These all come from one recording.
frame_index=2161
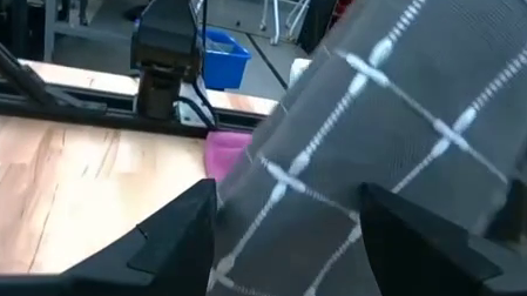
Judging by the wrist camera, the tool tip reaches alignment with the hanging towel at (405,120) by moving up.
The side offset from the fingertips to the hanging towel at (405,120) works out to thirty millimetres to the right.
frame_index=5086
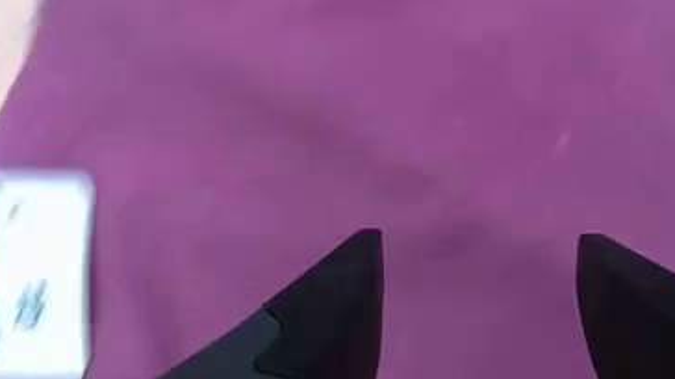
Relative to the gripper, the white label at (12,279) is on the left.
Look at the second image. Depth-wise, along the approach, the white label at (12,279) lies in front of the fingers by twenty-nine millimetres.
